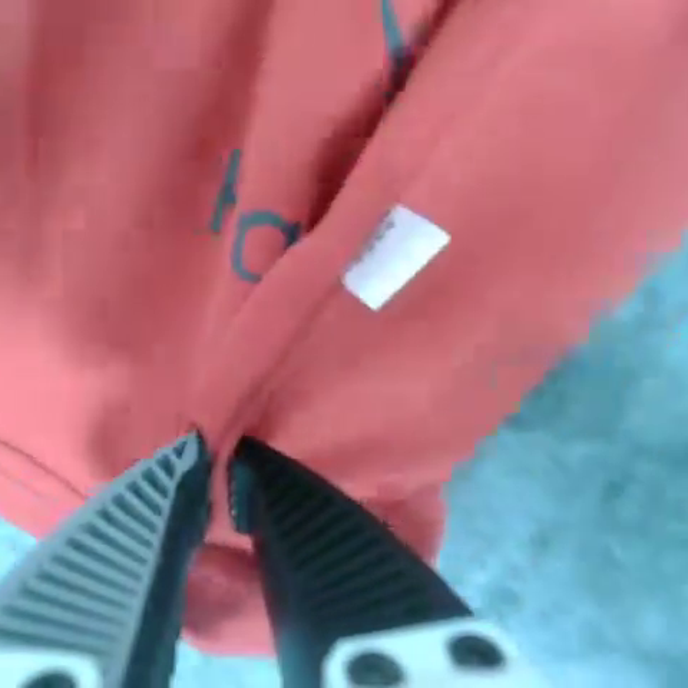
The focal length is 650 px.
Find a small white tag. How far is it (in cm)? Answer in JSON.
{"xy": [393, 255], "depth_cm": 14.4}
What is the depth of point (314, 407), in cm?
15.2
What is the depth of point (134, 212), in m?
0.14
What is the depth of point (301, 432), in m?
0.15
